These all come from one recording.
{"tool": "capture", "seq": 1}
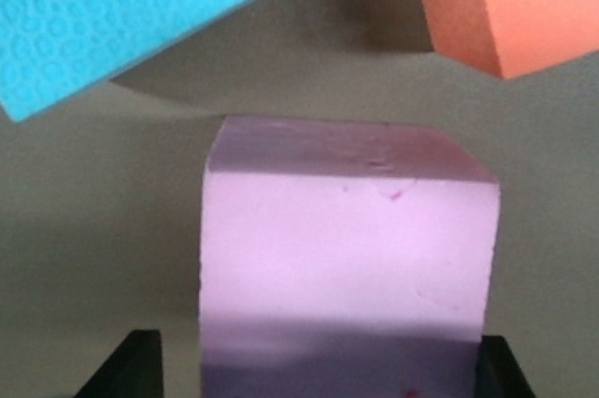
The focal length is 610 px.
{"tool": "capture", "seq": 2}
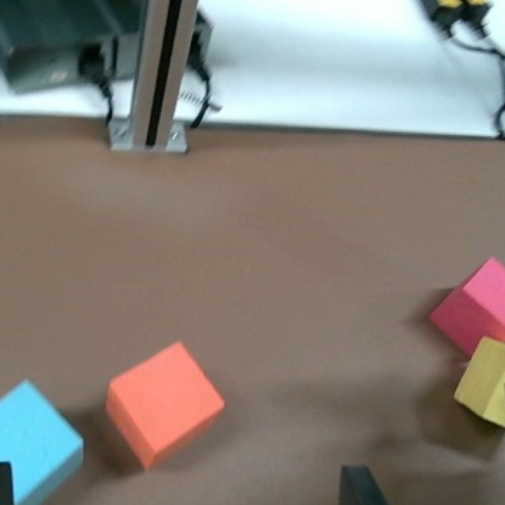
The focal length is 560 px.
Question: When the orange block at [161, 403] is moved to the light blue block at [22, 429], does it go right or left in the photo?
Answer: Left.

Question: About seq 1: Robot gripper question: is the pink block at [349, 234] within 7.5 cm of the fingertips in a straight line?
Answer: Yes.

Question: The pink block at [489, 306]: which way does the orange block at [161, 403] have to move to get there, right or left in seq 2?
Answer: Right.

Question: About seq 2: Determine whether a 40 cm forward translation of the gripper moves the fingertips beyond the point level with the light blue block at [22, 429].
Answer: Yes.

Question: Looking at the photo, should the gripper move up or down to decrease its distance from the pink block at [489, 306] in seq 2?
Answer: Up.

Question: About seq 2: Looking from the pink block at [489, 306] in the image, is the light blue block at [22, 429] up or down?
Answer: Down.

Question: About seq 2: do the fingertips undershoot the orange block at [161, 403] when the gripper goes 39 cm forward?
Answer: No.

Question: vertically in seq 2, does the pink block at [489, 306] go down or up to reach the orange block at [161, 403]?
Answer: Down.

